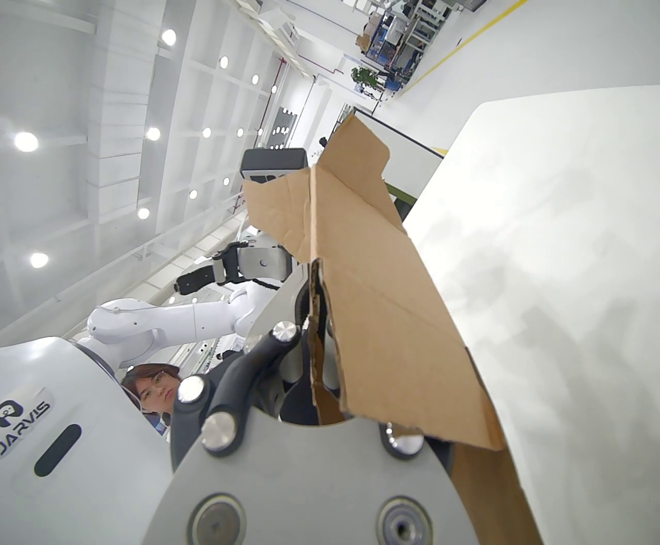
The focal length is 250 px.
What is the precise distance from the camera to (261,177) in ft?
0.83

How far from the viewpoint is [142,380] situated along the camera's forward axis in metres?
0.83

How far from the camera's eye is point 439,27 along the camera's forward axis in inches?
144.32

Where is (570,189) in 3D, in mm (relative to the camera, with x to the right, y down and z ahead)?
(228, -63, 214)

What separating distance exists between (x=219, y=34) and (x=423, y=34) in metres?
3.58

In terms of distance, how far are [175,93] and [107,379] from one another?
5.34m

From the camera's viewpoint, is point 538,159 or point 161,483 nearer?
point 538,159

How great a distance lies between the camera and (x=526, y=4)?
1.63m

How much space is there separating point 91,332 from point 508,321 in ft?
2.21

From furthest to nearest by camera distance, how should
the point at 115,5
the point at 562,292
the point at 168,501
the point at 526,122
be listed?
the point at 115,5 → the point at 526,122 → the point at 562,292 → the point at 168,501

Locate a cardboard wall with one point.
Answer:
(372,290)

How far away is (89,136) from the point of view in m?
3.61

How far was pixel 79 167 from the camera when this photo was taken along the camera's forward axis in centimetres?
365.2

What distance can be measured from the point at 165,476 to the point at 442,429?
516 mm

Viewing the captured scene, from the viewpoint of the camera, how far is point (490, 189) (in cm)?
33.2

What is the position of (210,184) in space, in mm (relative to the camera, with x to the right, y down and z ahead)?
(-2895, -1821, 6049)

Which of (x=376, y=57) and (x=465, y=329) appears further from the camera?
(x=376, y=57)

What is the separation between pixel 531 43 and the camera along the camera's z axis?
4.641ft
